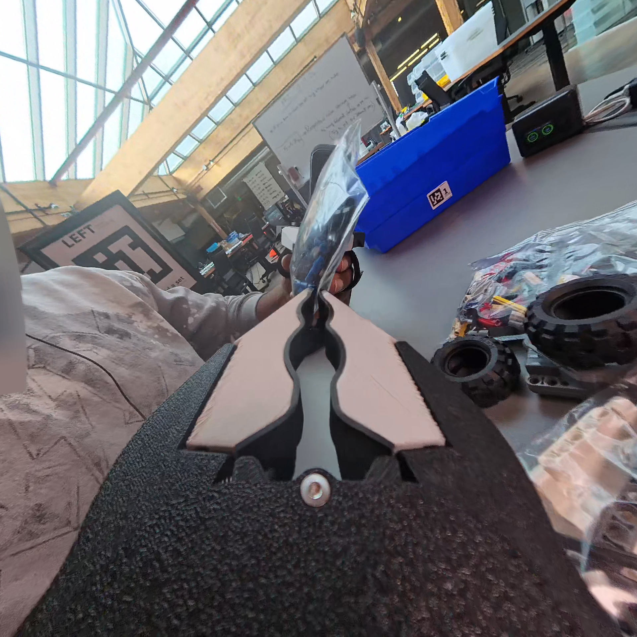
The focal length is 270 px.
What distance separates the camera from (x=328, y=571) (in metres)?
0.042

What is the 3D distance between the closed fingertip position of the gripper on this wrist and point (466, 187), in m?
0.467

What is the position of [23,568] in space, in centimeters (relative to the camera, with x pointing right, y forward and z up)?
(-15.8, 14.3, -13.4)

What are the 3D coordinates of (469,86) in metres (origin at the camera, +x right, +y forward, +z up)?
(1.478, 2.608, 2.264)

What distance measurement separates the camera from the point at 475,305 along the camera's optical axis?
0.231 metres

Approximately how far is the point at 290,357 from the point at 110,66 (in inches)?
289.71

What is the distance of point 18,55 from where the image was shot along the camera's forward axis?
12.272 feet

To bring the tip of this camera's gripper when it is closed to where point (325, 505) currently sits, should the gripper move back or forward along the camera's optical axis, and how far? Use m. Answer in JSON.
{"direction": "back", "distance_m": 0.102}

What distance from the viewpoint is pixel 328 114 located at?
82.82 inches

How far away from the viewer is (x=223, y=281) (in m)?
3.600

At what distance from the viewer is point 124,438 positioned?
212 mm

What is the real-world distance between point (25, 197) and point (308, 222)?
22.048ft

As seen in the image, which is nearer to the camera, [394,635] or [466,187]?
[394,635]

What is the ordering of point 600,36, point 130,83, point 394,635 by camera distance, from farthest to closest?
point 130,83 > point 600,36 > point 394,635

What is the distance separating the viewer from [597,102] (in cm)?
43.5

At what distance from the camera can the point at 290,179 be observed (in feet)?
7.637

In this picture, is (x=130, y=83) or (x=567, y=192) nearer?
(x=567, y=192)

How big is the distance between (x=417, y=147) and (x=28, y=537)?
58.3cm

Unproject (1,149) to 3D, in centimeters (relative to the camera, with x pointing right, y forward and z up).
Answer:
(-484.6, 408.5, 257.9)

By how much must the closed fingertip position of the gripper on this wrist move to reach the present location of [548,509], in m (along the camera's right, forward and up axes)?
(0.092, -0.045, -0.091)

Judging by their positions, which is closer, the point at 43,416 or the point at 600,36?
the point at 43,416

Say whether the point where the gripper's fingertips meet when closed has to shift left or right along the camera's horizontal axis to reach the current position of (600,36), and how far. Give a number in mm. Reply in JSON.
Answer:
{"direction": "right", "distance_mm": 3860}

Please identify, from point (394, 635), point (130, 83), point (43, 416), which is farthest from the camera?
point (130, 83)

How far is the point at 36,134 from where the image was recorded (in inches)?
173.77

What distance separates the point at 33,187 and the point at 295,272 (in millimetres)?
6961

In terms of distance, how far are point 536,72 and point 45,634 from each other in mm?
6790

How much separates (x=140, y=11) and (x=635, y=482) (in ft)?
23.844
